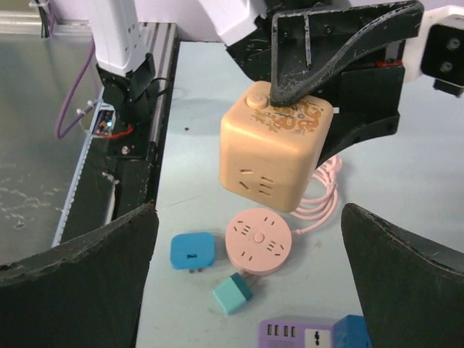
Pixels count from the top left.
Suppose a hand passes sideways just in front of the lens, blocking the blue plug at pixel x=352, y=330 later than the beige cube socket at pixel x=276, y=154. From which side, right or left, did it enter?
a: right
b: left
Answer: b: left
Which side edge of the image, left or right, would the blue plug at pixel x=352, y=330 reach first if pushed sideways along the shortest route out?
a: right
b: left
Answer: a: right
Would the beige cube socket at pixel x=276, y=154 need a longer hook than the blue plug at pixel x=352, y=330 to pull it in to the camera?
a: yes
b: no
Answer: b: no
